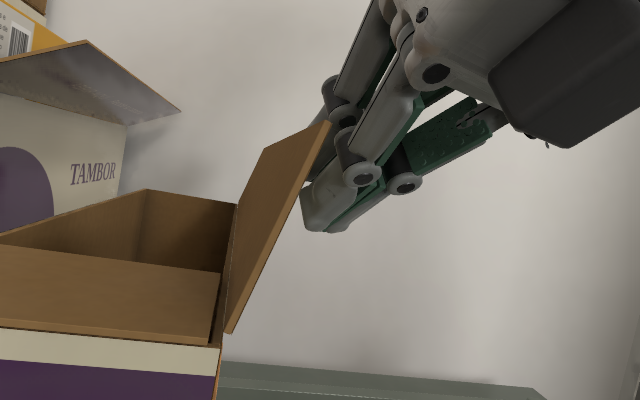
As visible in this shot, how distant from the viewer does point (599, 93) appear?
0.325 feet

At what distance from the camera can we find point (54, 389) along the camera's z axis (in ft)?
0.37

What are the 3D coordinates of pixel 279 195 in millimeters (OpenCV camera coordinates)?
(-15, -2, 145)

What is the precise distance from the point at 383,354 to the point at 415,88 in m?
0.75

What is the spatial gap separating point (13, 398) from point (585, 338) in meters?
1.04

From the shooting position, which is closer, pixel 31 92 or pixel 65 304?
pixel 65 304

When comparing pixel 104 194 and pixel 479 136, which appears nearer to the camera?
pixel 479 136

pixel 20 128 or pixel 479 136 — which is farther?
pixel 20 128

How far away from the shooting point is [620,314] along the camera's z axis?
0.88 m

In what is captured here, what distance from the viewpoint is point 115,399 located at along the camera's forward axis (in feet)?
0.39

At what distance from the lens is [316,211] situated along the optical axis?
0.611 ft

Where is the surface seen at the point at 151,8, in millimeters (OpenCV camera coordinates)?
(-271, -308, 637)

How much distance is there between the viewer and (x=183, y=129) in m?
0.67

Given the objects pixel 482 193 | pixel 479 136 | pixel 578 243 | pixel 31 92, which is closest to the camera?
pixel 479 136

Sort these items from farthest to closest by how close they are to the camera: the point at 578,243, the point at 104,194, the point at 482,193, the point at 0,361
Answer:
the point at 578,243 → the point at 482,193 → the point at 104,194 → the point at 0,361

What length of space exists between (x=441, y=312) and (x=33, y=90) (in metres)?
0.74

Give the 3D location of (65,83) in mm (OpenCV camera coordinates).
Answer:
(-205, -94, 320)

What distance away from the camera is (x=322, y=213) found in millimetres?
185

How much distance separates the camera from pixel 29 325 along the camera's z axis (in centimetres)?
11.1

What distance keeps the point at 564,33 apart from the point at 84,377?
0.523 ft

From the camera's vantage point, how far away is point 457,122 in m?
0.16

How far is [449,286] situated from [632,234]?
0.44 m

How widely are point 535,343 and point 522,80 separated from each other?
35.67 inches
